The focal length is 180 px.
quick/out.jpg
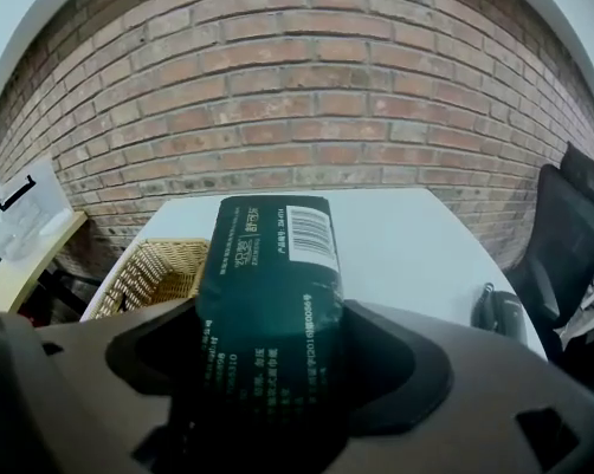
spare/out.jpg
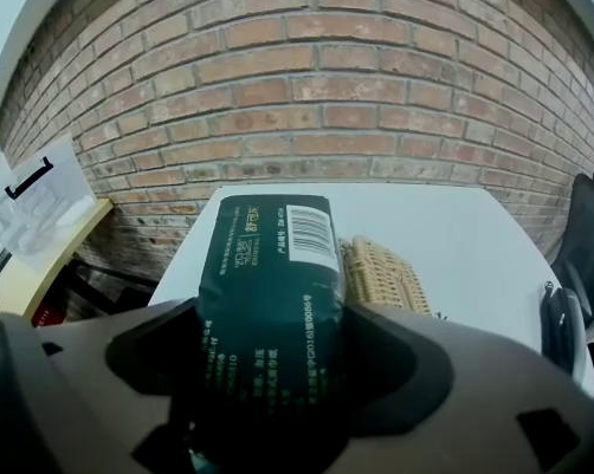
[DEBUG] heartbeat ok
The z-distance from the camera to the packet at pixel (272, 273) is 0.099 m.
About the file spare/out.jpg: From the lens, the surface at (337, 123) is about 0.328 m away.
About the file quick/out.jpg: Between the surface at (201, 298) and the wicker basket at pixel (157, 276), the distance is 0.222 m.
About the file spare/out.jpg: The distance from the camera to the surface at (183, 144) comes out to 0.350 m.
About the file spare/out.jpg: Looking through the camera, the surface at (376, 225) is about 0.326 m away.
